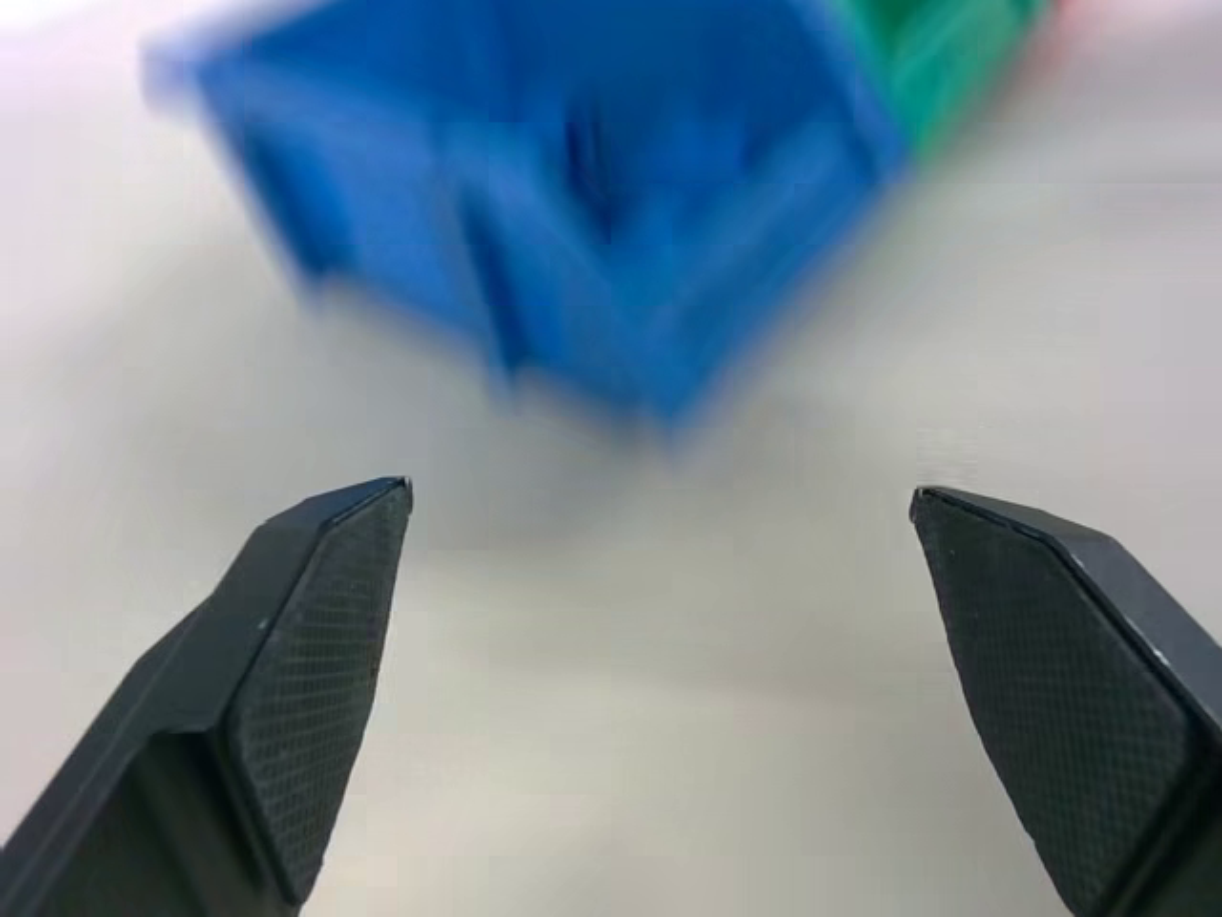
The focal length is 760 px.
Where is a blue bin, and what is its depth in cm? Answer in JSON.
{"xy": [596, 138], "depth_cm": 25.5}
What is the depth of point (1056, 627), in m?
0.071
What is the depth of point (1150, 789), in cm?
6.0
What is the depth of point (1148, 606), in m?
0.066
